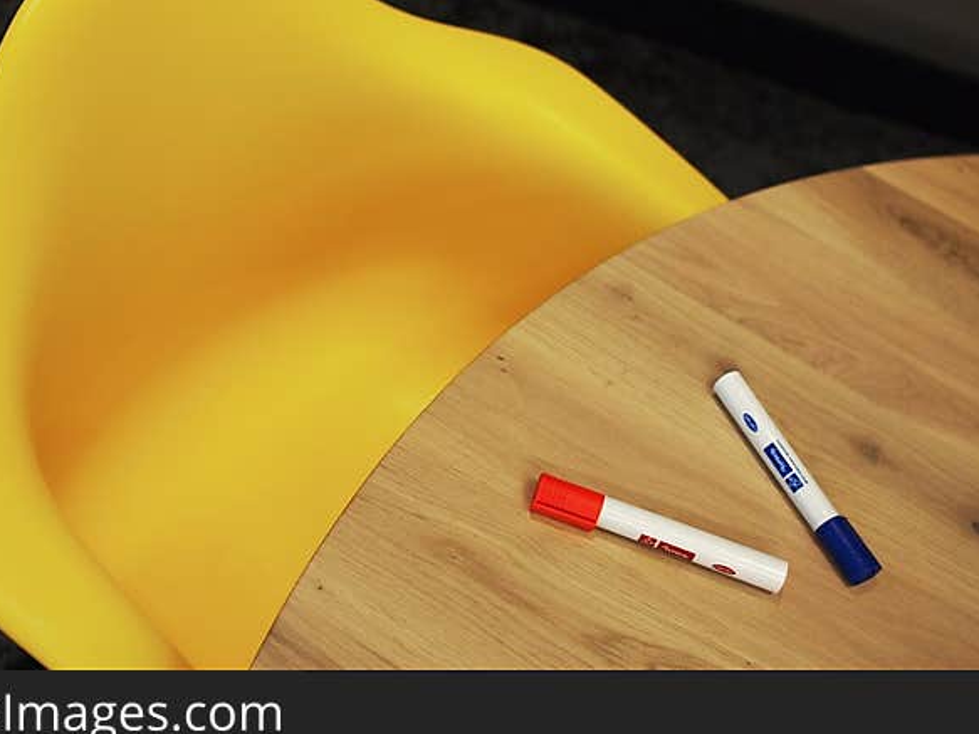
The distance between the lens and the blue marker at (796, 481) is 1.148 m.
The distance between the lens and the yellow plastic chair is 1.326 m.
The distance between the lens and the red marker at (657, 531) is 1.122 m.
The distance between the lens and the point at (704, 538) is 1.124 m.
